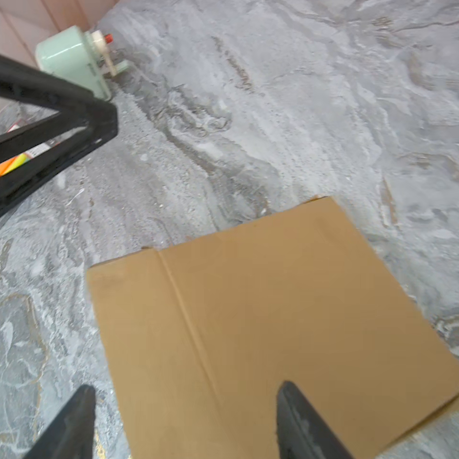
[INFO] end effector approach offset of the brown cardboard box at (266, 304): 0.10 metres
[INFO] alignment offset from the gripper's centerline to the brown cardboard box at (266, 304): right by 0.05 metres, down by 0.05 metres
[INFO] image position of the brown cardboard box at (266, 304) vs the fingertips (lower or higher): higher
